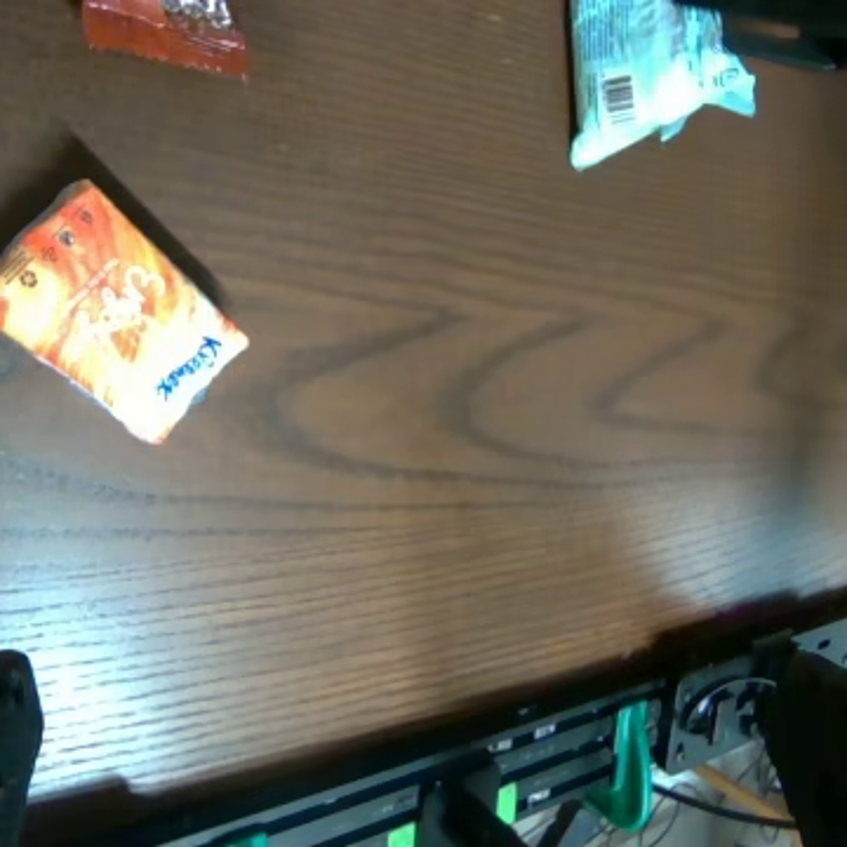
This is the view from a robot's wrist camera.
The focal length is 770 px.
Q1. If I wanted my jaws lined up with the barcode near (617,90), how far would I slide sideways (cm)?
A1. 10.1cm to the right or so.

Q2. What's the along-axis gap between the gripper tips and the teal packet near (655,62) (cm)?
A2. About 32.1cm along the axis.

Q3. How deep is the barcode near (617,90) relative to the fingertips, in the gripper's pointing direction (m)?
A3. About 0.316m along the axis.

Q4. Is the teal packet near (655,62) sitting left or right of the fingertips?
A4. right

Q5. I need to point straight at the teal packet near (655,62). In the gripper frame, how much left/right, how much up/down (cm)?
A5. It's 11.8cm to the right and 6.8cm up in the gripper's frame.

